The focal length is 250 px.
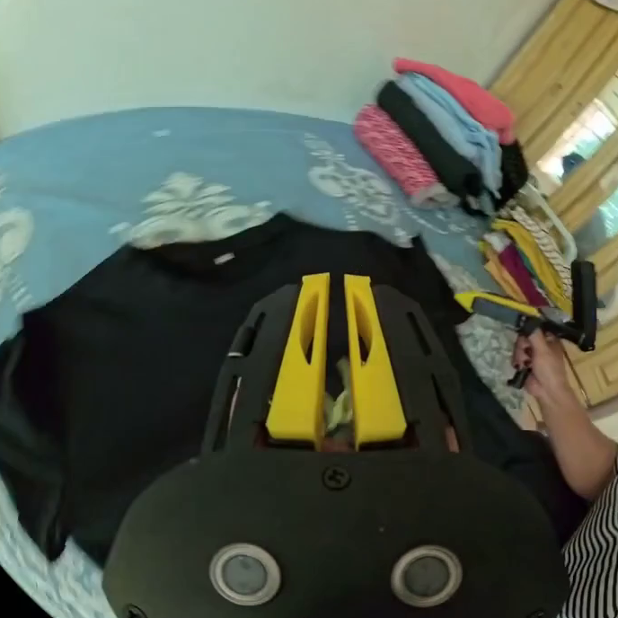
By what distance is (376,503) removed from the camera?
4.4 cm

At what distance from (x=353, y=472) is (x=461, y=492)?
0.026 meters

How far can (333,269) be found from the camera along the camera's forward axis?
312 millimetres

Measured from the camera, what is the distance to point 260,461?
0.054 m

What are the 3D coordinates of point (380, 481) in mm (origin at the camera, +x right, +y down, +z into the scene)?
(15, 39, 48)

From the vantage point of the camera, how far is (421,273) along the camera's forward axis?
373mm

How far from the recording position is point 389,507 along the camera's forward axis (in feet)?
0.141

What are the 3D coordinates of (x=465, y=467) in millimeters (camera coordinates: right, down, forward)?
(36, 39, 46)

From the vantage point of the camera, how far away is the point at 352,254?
335 millimetres

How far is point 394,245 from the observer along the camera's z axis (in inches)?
15.06

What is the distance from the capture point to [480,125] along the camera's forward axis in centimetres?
40.7

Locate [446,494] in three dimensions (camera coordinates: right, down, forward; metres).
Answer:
(0.029, 0.043, 0.043)

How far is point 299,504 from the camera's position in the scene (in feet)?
0.150
